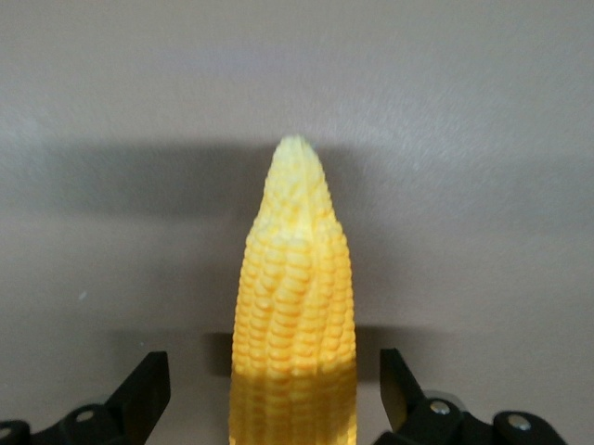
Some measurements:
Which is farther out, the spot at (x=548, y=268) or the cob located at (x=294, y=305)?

the spot at (x=548, y=268)

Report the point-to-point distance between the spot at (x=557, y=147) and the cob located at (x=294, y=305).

121 millimeters

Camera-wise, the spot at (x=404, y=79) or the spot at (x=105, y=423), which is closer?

the spot at (x=105, y=423)

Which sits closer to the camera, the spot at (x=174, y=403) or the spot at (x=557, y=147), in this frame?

the spot at (x=557, y=147)

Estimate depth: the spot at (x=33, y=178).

149 millimeters

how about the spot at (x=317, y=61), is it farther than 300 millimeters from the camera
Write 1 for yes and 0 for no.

0

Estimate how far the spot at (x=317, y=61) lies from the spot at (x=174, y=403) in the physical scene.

164 millimeters

